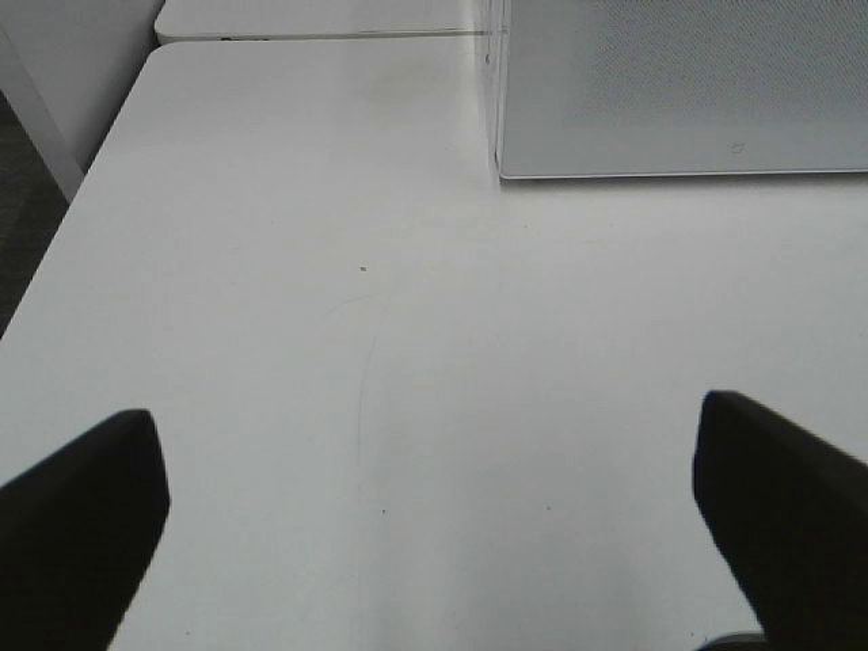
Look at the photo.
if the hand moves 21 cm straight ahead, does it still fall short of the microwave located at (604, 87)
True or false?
true
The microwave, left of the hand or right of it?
right
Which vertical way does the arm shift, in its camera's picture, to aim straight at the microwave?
up
